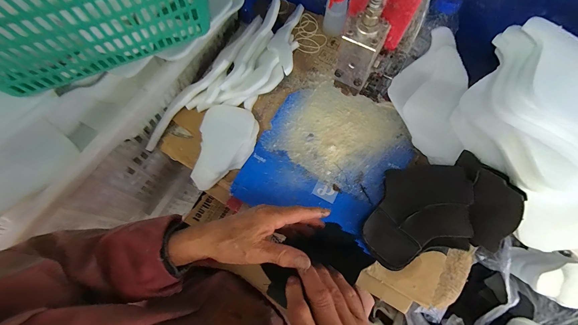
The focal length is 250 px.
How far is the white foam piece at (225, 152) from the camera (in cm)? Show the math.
Endpoints: (225, 104), (204, 191)
Actual size ≈ 18.2 cm
Apparent size = √((225 − 204)² + (191 − 104)²) = 89 px
Depth = focal length × actual size ÷ apparent size = 250 × 18.2 ÷ 89 = 51.1 cm
